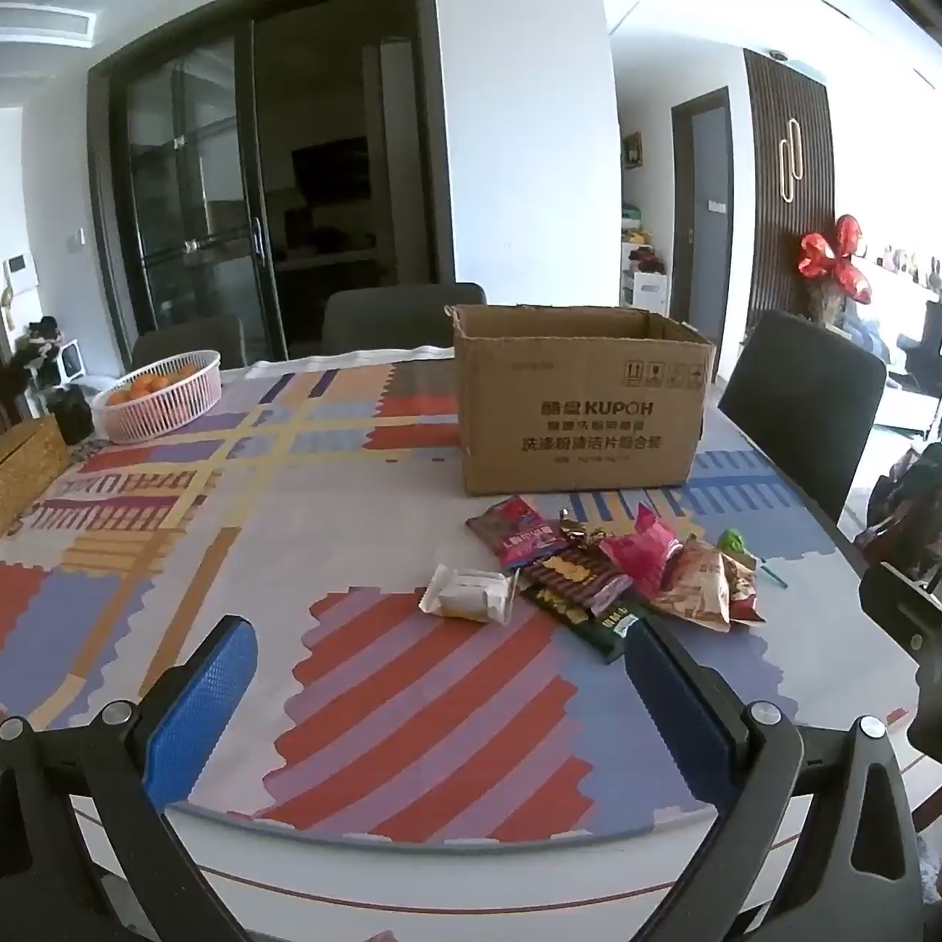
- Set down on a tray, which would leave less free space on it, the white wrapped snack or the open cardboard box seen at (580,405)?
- the open cardboard box
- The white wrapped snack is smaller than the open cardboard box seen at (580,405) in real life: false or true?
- true
